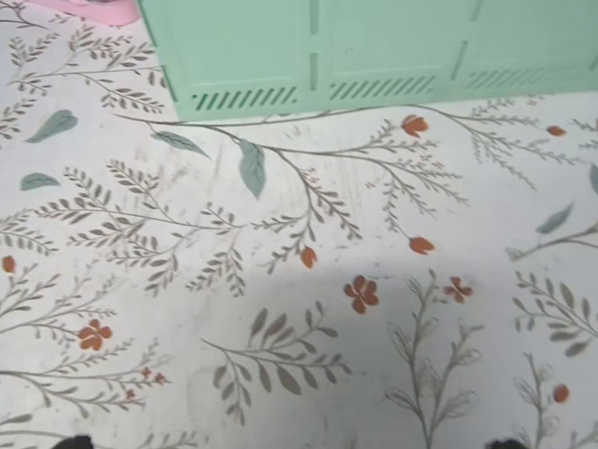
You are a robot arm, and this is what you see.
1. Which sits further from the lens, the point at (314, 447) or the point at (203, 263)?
the point at (203, 263)
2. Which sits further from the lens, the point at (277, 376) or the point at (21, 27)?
the point at (21, 27)
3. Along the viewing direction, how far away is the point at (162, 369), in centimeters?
18.6cm
